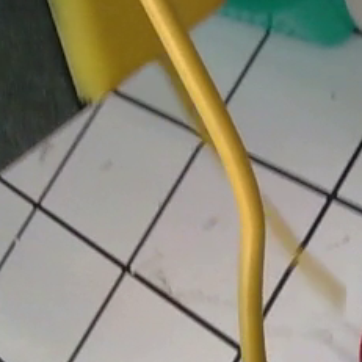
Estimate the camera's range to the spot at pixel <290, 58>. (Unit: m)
Seen from the camera, the spot at pixel <290, 58> lies at a depth of 0.394 meters.
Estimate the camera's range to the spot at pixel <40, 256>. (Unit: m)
Seen from the camera, the spot at pixel <40, 256> lies at a depth of 0.445 meters.
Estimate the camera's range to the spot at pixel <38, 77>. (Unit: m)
Seen from the camera, the spot at pixel <38, 77> lies at a depth of 0.089 meters.
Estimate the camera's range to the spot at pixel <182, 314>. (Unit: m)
Seen from the camera, the spot at pixel <182, 314> lies at a depth of 0.370 meters.
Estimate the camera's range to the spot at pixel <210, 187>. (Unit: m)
Seen from the camera, the spot at pixel <210, 187> lies at a depth of 0.391 meters.
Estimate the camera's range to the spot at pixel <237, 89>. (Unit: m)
Seen from the camera, the spot at pixel <237, 89> lies at a depth of 0.408 meters.
